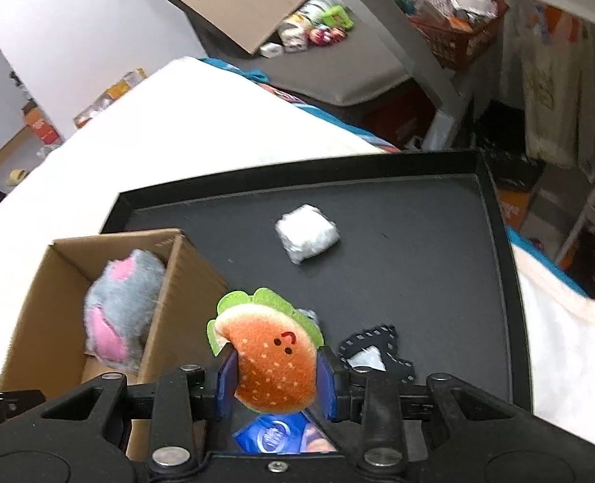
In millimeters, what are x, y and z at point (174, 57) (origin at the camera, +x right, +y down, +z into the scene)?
(-576, -903, 1507)

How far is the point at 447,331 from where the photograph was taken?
0.847ft

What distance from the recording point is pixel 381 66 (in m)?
0.558

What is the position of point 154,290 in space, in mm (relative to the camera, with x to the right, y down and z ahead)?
(-105, 35, 247)

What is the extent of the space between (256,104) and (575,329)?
47.9 centimetres

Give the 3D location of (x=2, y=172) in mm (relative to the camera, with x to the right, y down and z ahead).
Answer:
(-2042, -532, 1858)

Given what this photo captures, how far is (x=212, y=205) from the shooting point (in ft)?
1.302

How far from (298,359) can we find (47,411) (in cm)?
9.1

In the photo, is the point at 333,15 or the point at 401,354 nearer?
the point at 401,354

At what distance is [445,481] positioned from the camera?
0.046 m

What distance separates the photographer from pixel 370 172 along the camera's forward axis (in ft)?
1.155

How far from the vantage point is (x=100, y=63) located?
1.307m

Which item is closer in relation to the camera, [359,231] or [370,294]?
[370,294]

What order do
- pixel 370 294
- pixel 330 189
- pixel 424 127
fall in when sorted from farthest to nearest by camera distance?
pixel 424 127
pixel 330 189
pixel 370 294

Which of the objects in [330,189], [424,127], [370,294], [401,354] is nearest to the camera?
[401,354]

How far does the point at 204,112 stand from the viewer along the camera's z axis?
1.759ft

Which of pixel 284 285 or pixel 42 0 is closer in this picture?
pixel 284 285

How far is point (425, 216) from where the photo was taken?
12.59 inches

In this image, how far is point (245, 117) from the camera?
489mm

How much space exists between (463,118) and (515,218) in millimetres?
237

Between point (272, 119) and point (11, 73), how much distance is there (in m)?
1.809

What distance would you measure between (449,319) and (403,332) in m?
0.039

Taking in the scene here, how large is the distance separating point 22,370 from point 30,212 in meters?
0.440
